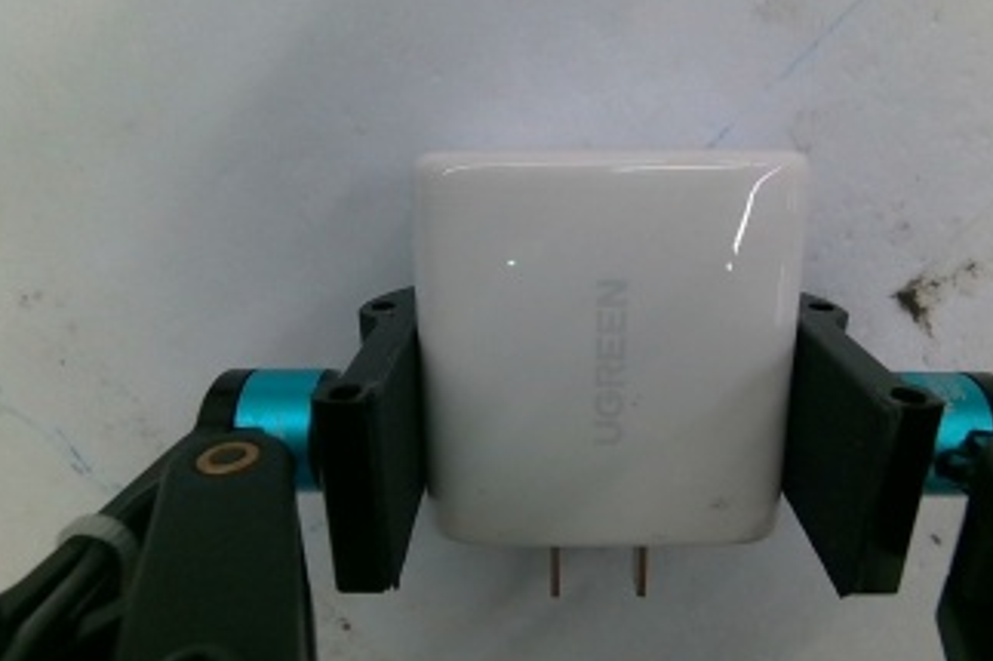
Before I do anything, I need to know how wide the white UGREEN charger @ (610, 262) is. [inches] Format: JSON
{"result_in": 1.6}

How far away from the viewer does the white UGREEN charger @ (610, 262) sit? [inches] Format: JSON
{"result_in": 2.7}

